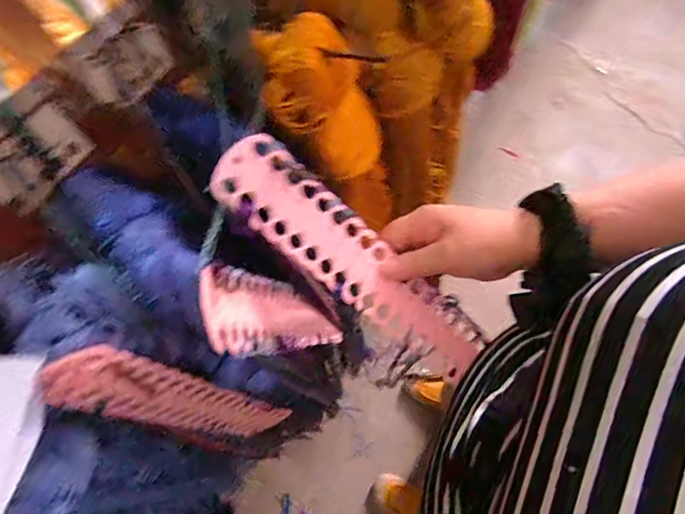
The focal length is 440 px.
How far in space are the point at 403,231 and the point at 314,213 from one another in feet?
0.253

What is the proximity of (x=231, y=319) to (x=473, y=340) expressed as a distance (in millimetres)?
228

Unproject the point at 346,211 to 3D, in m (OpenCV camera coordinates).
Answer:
(0.003, -0.036, 0.352)

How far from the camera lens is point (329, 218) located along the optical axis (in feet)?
1.142

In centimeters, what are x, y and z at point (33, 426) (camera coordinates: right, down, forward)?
(-17.3, 9.5, 24.9)

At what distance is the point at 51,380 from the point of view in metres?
0.258

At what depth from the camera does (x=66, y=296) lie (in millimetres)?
306

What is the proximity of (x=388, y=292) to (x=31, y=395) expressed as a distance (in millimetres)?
250

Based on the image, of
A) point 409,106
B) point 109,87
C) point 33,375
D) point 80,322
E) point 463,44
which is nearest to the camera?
point 33,375

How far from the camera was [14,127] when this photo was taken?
1.042ft

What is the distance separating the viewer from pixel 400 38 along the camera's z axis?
42.4 centimetres

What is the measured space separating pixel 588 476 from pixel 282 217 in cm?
25.2

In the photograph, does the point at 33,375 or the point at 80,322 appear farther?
the point at 80,322

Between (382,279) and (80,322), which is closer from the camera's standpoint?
(80,322)

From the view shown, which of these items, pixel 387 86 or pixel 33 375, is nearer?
pixel 33 375

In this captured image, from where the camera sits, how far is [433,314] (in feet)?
1.275

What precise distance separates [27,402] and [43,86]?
0.225 metres

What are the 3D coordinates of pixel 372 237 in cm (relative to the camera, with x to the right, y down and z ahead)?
(2.5, -1.6, 36.2)

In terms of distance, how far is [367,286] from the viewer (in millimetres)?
362

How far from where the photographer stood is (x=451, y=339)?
15.43 inches

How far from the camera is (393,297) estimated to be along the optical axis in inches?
14.57

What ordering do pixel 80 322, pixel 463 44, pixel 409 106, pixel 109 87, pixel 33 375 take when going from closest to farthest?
pixel 33 375 < pixel 80 322 < pixel 109 87 < pixel 463 44 < pixel 409 106

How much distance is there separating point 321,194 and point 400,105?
19.6cm
